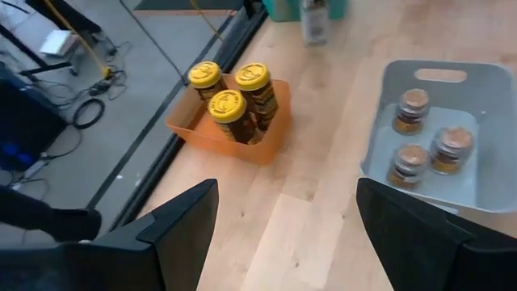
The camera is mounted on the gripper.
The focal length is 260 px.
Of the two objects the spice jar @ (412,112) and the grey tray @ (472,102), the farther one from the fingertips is the grey tray.
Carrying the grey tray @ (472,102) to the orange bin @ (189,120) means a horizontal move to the left in the frame.
